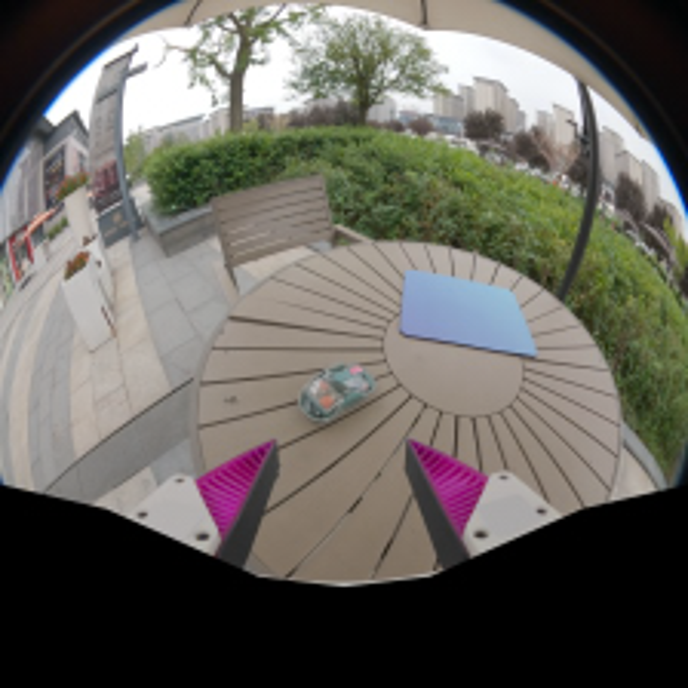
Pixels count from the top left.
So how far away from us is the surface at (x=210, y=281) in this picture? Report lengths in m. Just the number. 1.970
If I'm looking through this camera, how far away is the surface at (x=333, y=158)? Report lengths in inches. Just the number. 101.5
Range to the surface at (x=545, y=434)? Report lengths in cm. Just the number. 28.3
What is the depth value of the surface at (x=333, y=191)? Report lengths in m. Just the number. 2.194
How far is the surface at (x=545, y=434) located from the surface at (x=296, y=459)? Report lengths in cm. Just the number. 33.9
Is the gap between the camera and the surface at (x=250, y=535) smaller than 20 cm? Yes
